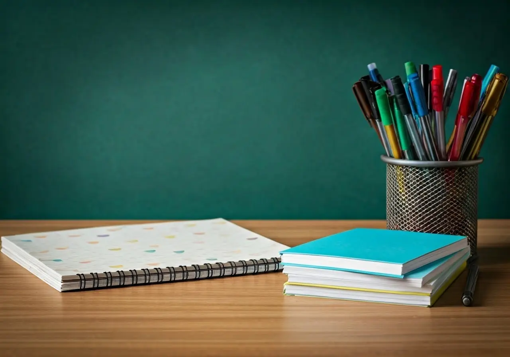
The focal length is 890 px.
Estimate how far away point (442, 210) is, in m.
0.857
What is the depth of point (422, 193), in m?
0.860
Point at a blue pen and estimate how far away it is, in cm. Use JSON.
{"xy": [424, 116], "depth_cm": 83.8}
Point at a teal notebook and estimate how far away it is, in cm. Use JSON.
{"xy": [375, 251], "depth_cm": 76.5}
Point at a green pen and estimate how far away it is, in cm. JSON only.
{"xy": [387, 121], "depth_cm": 85.0}
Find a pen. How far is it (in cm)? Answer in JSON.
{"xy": [438, 108], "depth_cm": 84.6}
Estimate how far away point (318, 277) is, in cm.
76.3
